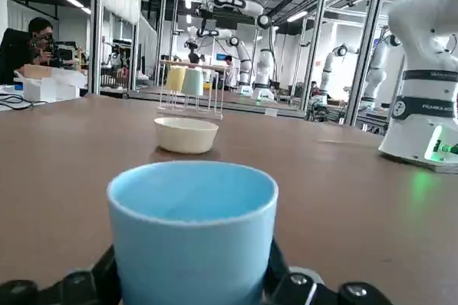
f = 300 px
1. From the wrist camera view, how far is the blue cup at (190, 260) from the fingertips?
6.0 centimeters
